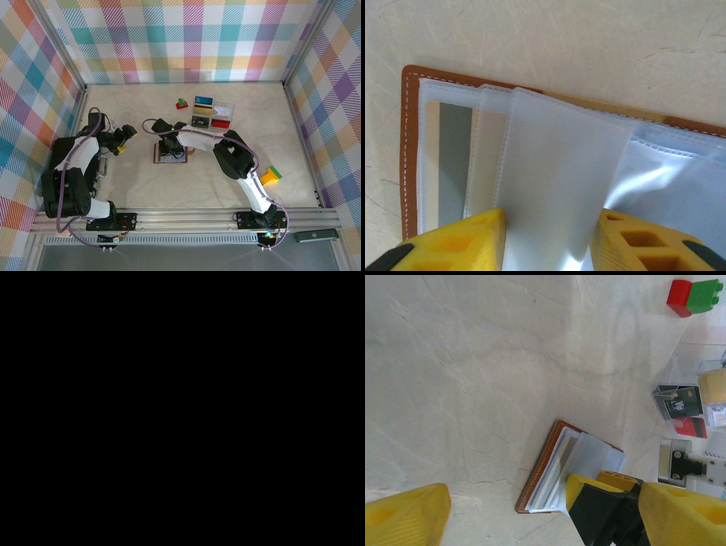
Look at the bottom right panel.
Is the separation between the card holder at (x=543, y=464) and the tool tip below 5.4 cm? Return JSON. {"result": false}
